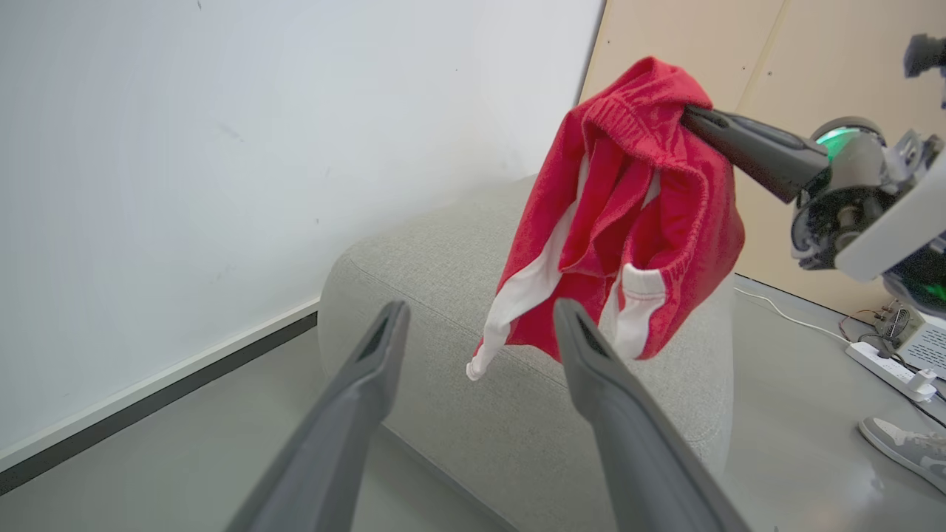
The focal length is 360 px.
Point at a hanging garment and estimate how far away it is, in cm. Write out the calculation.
Location: (635, 207)
Edges: (526, 205), (724, 278)
Size in pixels = √((724 − 526)² + (278 − 205)²) = 211 px
Actual size ≈ 12.6 cm
Distance from the camera = focal length × actual size ÷ size in pixels = 360 × 12.6 ÷ 211 = 21.5 cm
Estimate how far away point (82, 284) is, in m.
0.454
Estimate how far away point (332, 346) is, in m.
0.548
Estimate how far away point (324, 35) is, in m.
0.587
